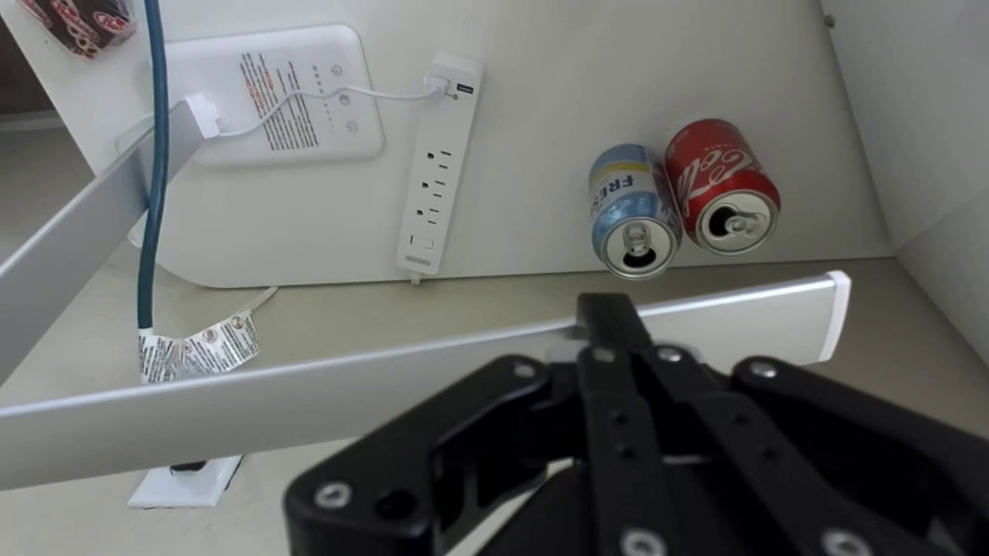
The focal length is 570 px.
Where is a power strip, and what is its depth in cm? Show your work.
Pixel: (440, 165)
Opposite edges: (411, 164), (460, 174)
Apparent span = √((460 - 411)² + (174 - 164)²) = 50 px
True span ≈ 4.4 cm
Distance = focal length · true span / apparent span = 570 · 4.4 / 50 = 50.2 cm
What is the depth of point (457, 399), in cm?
10.9
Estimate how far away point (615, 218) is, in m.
0.410
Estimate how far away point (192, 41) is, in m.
0.475
